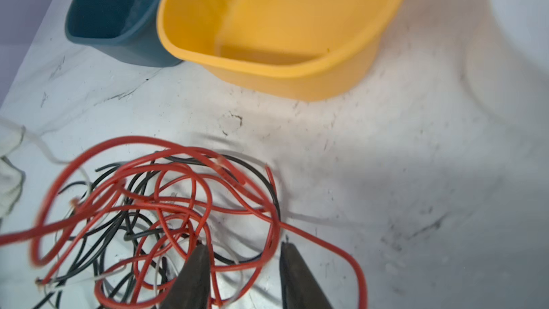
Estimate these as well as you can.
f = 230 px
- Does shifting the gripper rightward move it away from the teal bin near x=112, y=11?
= Yes
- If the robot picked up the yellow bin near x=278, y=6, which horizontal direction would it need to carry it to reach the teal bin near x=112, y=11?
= left
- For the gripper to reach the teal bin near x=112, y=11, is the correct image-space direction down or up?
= up
